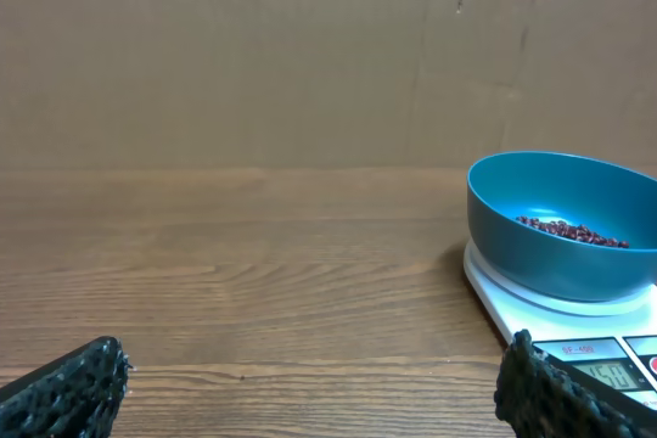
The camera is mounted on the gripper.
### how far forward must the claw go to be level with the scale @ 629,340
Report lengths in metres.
0.146 m.

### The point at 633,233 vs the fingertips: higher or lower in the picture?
Higher.

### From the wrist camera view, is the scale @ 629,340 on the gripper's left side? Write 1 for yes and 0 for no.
0

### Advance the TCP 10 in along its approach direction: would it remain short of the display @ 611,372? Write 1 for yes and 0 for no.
0

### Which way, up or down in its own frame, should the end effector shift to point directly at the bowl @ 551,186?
Down.

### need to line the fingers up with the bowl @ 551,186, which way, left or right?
Right.

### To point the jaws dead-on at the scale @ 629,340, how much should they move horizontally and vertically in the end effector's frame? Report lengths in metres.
0.226 m right, then 0.131 m down.

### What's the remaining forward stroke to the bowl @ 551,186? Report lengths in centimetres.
29.3 cm.

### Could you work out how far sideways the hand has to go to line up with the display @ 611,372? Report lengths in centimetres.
19.8 cm right.

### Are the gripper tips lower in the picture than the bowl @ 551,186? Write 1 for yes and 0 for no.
1.

